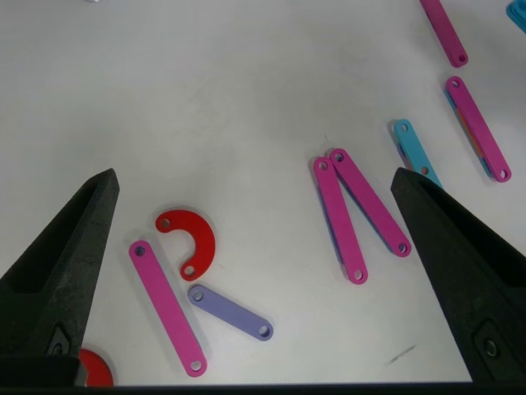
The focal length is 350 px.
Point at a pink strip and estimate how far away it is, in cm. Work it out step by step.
Location: (144, 261)
Edges: (135, 241), (200, 374)
Apparent size = sqrt((200 - 135)^2 + (374 - 241)^2) = 148 px
Actual size ≈ 13.1 cm
Depth = focal length * actual size / apparent size = 350 * 13.1 / 148 = 31.0 cm
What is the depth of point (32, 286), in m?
0.08
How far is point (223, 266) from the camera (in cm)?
33.7
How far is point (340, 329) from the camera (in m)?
0.34
